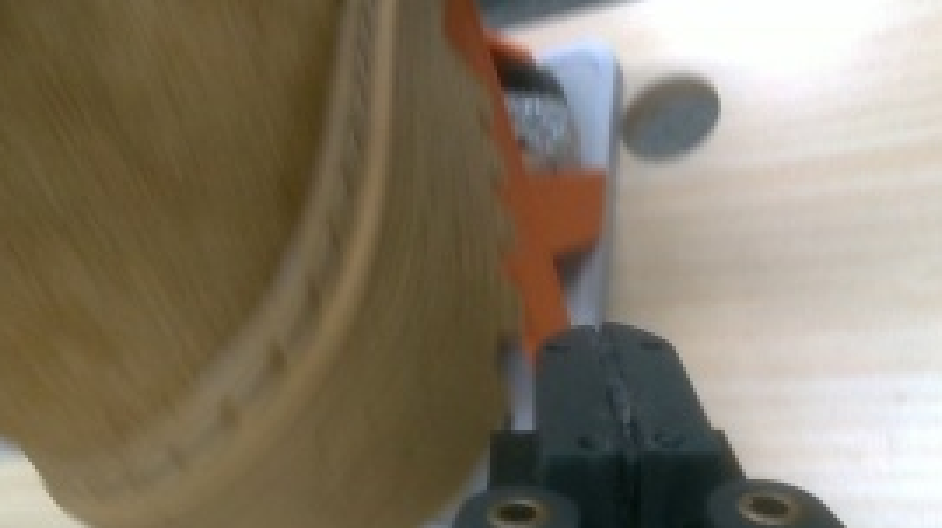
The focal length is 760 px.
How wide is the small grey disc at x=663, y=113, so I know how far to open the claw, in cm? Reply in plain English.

Roughly 4.9 centimeters.

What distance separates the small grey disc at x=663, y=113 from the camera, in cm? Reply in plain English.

It's about 36.3 centimeters away.

